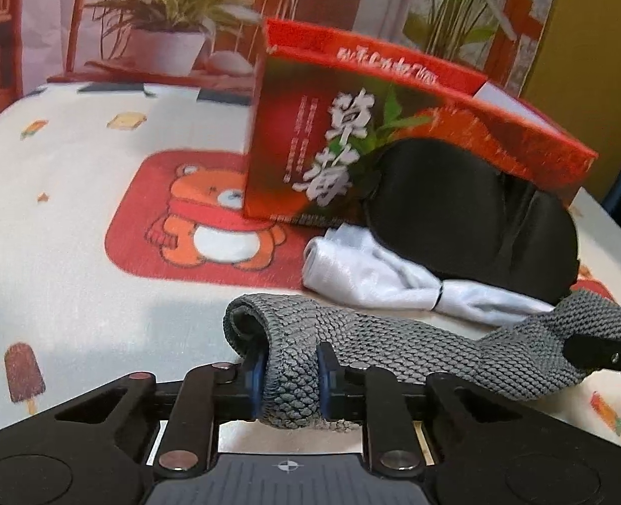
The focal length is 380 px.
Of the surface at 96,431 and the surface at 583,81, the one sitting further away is the surface at 583,81.
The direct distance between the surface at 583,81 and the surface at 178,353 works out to 35.0 in.
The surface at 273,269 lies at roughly 9.9 in from the camera.
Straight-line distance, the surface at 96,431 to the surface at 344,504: 2.0 in.
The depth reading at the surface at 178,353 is 7.3 in.
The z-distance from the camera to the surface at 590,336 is 6.4 in.
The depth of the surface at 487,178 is 9.9 in.
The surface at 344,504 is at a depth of 1.9 in.
